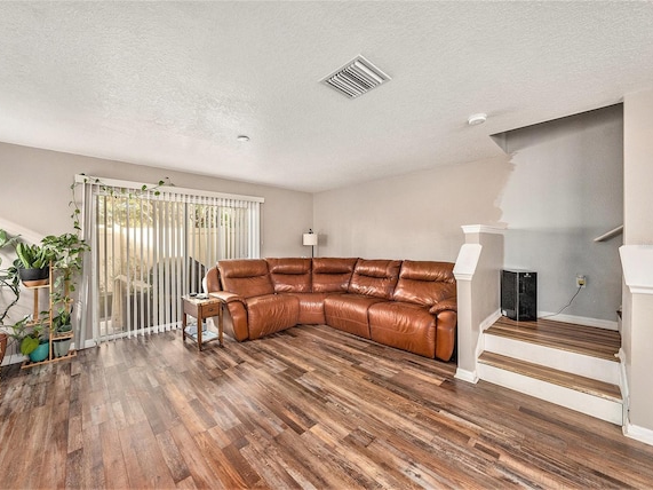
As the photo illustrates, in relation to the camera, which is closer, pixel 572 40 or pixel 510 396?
pixel 572 40

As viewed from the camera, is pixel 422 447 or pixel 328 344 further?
pixel 328 344

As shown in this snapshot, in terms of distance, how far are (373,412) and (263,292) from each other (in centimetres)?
257

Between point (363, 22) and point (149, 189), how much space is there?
11.5ft

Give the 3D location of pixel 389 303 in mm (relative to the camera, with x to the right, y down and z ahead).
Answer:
(791, 754, 3357)

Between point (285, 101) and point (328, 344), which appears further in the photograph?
point (328, 344)

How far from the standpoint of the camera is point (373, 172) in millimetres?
4156

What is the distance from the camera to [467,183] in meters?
3.69

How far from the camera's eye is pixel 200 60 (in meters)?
1.50

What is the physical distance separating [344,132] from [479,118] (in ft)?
3.88

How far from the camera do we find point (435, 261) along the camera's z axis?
3.86 m

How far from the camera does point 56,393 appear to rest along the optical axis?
6.68 ft

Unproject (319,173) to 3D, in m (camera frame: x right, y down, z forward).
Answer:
(-0.12, -1.14, 4.11)

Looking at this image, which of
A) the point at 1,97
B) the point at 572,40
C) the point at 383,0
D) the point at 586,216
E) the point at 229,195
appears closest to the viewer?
the point at 383,0

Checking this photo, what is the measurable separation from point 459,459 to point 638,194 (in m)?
2.15

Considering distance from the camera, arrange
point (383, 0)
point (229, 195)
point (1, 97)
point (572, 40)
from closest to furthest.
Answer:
1. point (383, 0)
2. point (572, 40)
3. point (1, 97)
4. point (229, 195)

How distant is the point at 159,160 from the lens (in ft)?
10.9

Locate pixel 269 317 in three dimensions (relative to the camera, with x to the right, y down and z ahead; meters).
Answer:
(-0.79, 0.99, 3.47)

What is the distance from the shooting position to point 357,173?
419cm

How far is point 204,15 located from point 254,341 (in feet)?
10.3

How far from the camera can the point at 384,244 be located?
15.1 ft

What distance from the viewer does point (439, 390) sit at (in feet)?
7.34

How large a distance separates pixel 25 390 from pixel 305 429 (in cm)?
245
